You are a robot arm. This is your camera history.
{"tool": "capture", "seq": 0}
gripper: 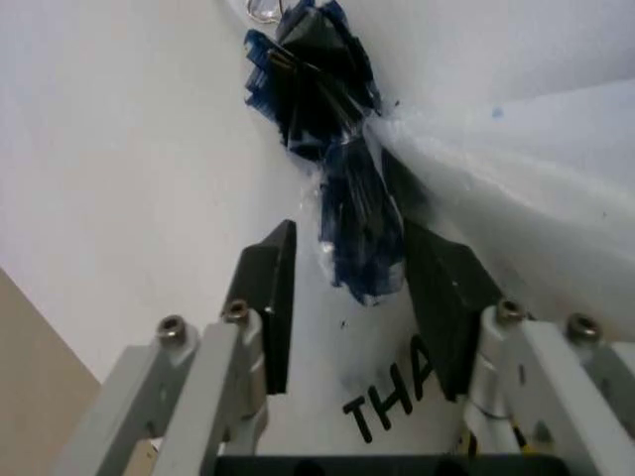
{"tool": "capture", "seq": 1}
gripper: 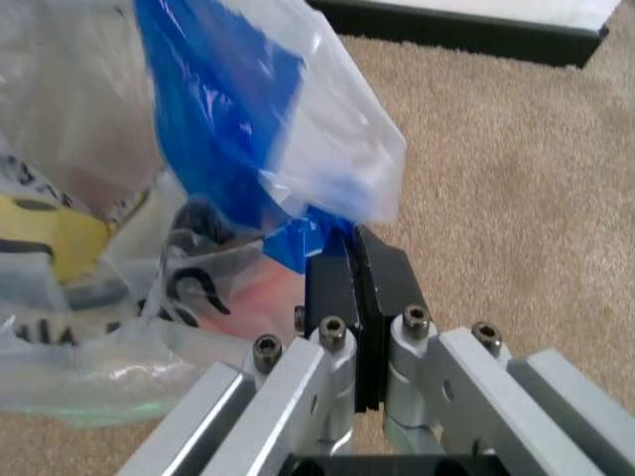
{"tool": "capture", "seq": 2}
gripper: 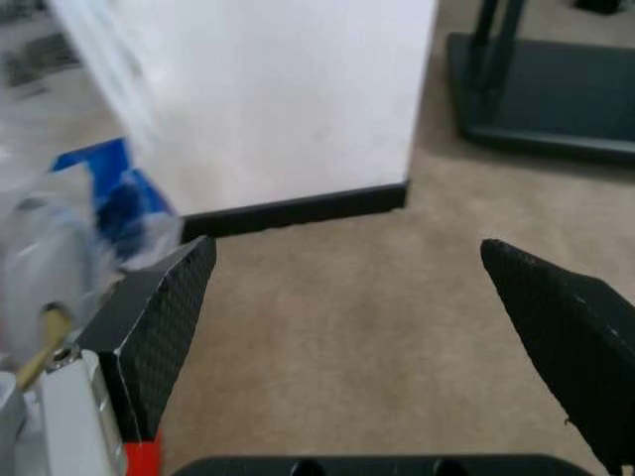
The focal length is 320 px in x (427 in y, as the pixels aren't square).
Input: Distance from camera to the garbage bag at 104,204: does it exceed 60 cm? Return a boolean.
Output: False
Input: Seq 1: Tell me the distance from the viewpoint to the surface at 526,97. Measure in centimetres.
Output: About 51.3 cm.
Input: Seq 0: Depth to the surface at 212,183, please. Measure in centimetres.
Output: About 23.5 cm.
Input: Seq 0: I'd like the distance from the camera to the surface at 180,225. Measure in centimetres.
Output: About 27.9 cm.
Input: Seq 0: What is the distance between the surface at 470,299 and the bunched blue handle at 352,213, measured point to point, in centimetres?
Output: About 5.2 cm.
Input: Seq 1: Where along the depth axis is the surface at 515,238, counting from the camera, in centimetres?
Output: About 43.8 cm.
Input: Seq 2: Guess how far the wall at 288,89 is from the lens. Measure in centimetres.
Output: About 51.2 cm.
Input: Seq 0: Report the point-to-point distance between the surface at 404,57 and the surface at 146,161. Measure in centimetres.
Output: About 21.8 cm.
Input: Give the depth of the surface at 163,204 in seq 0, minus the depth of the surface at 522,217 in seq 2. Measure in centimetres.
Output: -38.9 cm.
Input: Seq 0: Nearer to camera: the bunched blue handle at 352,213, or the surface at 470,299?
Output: The surface at 470,299.
